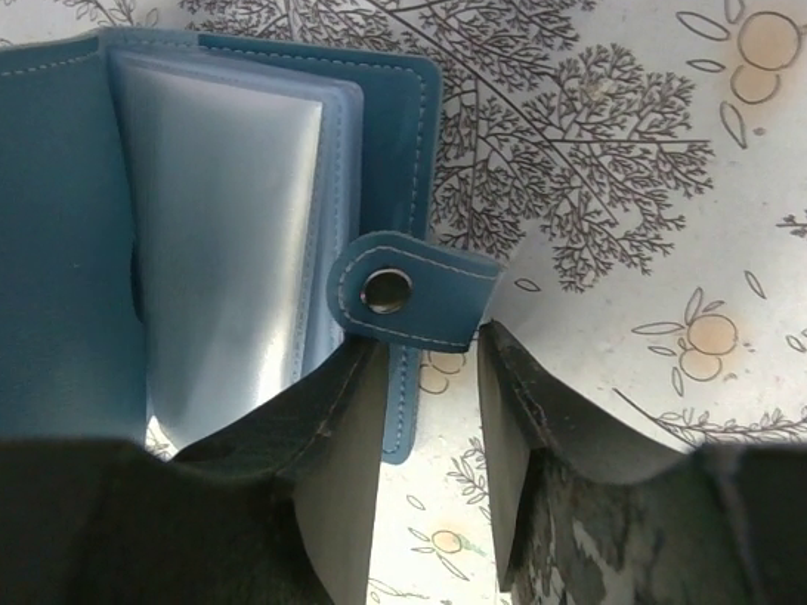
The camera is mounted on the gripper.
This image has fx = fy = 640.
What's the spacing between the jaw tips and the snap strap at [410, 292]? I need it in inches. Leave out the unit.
1.2
